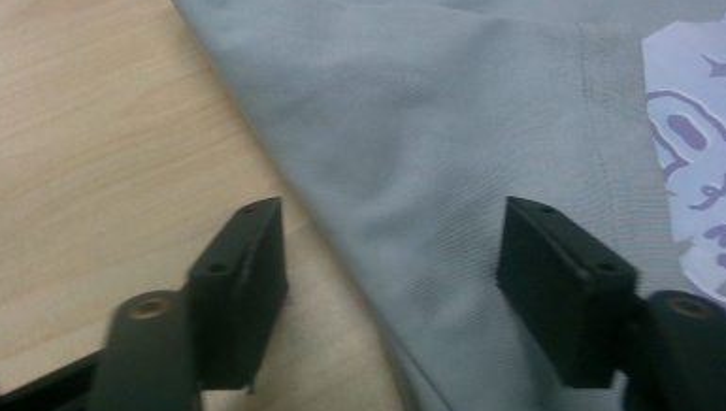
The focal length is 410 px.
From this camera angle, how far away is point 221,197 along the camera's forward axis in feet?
0.38

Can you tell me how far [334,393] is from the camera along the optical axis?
0.10 meters

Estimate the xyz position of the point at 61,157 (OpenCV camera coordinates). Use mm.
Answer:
(-90, -14, 119)

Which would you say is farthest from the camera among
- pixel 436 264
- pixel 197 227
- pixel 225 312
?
pixel 197 227

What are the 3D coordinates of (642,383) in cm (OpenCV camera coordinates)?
(4.2, 2.7, 6.2)

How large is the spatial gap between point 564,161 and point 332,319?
0.278 feet

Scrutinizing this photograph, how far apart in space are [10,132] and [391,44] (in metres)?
0.12

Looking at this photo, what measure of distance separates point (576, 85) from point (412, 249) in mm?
91

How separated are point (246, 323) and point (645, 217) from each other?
4.50 inches

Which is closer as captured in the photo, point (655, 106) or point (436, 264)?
point (436, 264)

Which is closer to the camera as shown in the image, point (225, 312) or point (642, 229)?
point (225, 312)

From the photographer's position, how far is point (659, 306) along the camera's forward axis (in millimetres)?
63

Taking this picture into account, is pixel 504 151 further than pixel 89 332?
Yes

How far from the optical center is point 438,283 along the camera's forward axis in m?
0.09

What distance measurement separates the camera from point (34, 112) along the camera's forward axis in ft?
0.41

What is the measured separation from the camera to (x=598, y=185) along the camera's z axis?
12.3 centimetres

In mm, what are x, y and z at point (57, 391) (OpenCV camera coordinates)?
(-47, 29, 62)

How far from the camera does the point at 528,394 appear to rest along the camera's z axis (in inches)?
3.15

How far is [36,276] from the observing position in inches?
4.07

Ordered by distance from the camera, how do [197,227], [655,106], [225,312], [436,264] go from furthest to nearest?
[655,106], [197,227], [436,264], [225,312]

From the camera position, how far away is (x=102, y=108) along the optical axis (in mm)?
128

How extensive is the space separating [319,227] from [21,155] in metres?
0.09

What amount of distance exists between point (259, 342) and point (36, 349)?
0.06m
